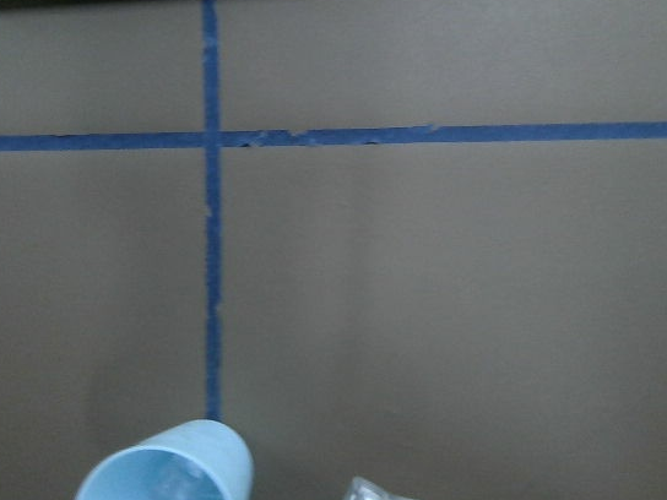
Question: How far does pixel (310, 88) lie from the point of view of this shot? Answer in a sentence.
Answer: The depth is 13.5 inches.

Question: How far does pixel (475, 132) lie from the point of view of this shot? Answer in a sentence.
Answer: Its depth is about 13.3 inches.

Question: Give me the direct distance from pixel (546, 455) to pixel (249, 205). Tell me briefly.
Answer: Roughly 9.0 inches in a straight line.

